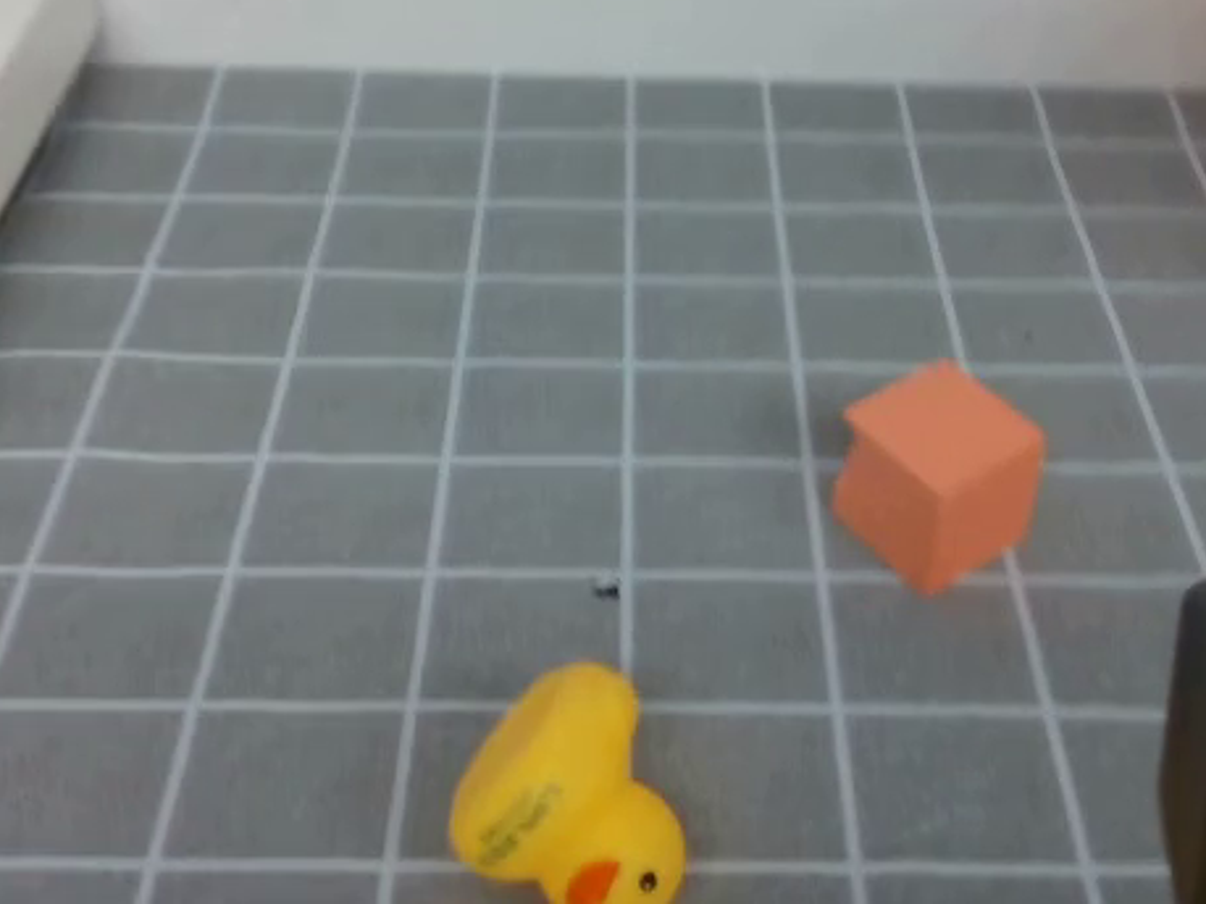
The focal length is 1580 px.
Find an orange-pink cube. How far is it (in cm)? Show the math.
Location: (936, 474)
Endpoints: (869, 546), (1005, 400)
Size in pixels = sqrt((1005 - 869)**2 + (546 - 400)**2) = 200 px
Physical size ~ 5.1 cm
Distance from the camera = focal length * physical size / size in pixels = 1580 * 5.1 / 200 = 40.3 cm
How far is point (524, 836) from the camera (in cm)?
30.5
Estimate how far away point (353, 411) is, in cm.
44.9
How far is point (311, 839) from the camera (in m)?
0.342
